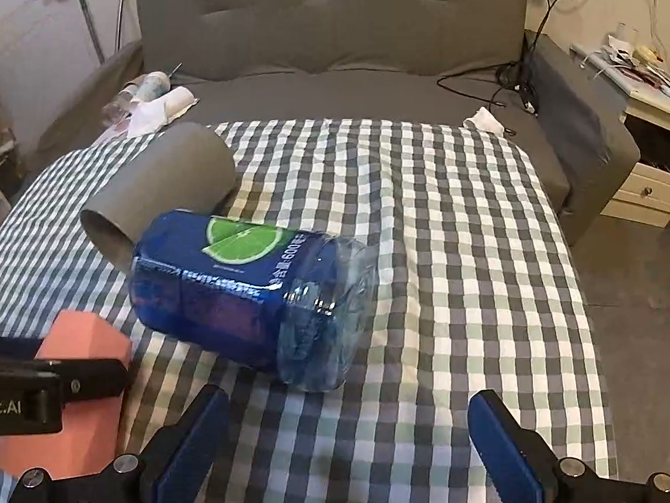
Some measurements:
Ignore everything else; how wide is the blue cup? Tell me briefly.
About 2.4 in, judging by the image.
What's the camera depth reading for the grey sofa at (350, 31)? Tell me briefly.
Roughly 31.3 in from the viewpoint.
